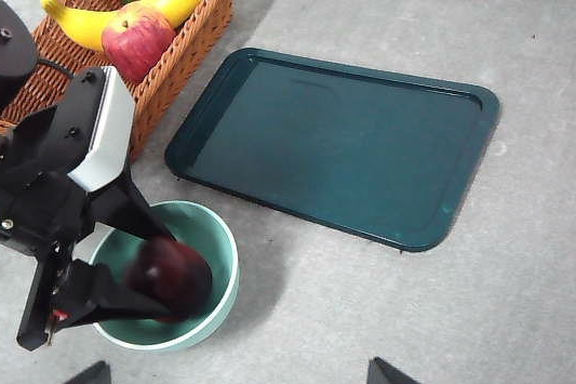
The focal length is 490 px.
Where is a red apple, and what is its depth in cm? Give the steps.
Location: (137, 35)
Opposite edges: (110, 22), (159, 57)
Apparent size = √((159 − 110)² + (57 − 22)²) = 60 px
True size ≈ 5.6 cm
Depth = focal length × true size / apparent size = 490 × 5.6 / 60 = 45.7 cm
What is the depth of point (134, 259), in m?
0.334
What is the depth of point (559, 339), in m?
0.316
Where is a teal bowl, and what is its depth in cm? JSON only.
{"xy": [195, 224], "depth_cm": 36.7}
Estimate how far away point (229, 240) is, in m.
0.335
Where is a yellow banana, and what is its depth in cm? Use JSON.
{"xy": [82, 24], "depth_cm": 50.6}
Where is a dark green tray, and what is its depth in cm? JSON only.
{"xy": [363, 151], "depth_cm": 41.9}
